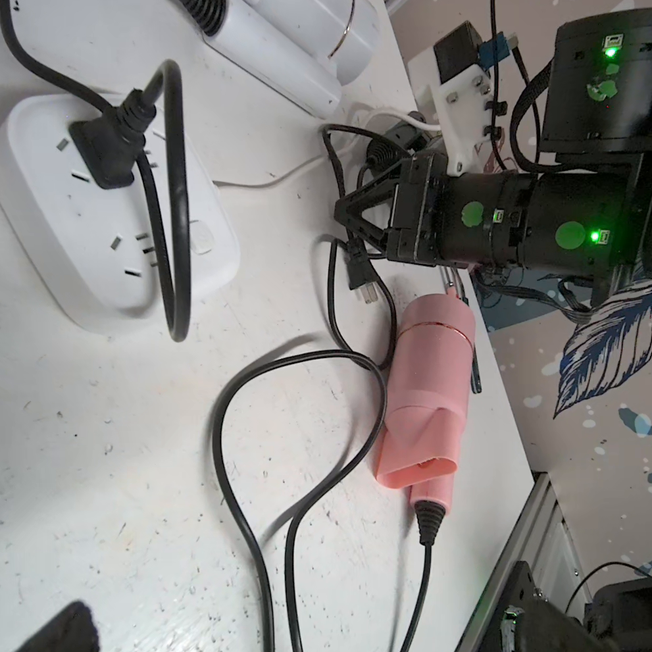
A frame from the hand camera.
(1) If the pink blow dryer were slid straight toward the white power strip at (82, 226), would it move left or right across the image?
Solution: left
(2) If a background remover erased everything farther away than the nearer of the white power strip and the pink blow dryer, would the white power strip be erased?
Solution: no
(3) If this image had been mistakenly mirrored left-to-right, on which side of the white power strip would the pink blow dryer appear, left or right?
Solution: left
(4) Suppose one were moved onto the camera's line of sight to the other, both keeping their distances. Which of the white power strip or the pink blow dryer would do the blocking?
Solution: the white power strip
